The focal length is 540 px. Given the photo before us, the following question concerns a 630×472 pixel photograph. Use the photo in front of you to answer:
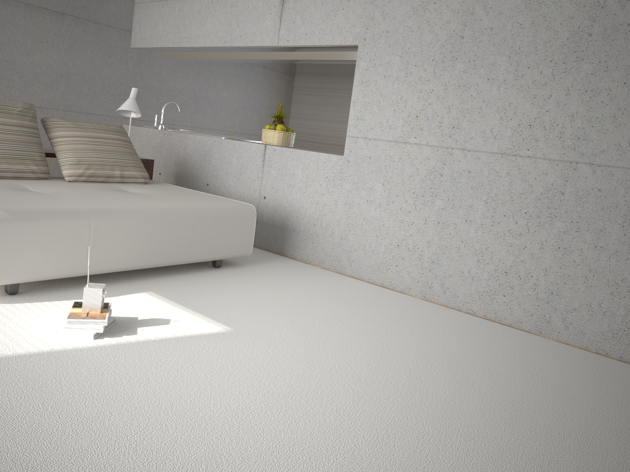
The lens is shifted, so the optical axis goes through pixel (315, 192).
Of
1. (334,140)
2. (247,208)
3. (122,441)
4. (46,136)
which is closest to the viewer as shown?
(122,441)

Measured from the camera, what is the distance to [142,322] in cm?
298

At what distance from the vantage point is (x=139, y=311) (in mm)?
3152

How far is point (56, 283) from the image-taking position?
11.3 ft

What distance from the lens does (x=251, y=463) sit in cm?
184

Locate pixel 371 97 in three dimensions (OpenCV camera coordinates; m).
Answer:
(0.47, -0.79, 4.54)

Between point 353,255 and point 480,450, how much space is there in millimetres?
2592

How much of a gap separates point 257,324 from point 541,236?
1991mm

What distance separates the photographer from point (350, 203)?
467 centimetres

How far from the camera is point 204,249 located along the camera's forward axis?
4109 mm

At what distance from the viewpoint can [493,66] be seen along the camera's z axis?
3896 mm

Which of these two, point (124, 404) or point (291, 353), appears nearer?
point (124, 404)

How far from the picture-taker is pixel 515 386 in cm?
276

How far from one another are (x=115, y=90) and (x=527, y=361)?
6500mm

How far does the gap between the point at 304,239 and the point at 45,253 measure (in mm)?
2338

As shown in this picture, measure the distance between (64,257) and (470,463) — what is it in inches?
98.6

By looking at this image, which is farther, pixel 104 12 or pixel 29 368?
pixel 104 12

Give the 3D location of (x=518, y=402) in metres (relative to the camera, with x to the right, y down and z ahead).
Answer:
(0.97, 1.00, 2.58)

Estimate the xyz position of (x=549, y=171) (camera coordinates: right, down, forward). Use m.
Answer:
(1.57, -0.14, 3.65)

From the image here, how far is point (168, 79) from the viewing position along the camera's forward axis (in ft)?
27.2

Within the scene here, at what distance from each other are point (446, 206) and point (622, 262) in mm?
1217

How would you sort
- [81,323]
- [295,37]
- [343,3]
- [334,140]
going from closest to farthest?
1. [81,323]
2. [343,3]
3. [295,37]
4. [334,140]

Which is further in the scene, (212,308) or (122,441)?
(212,308)
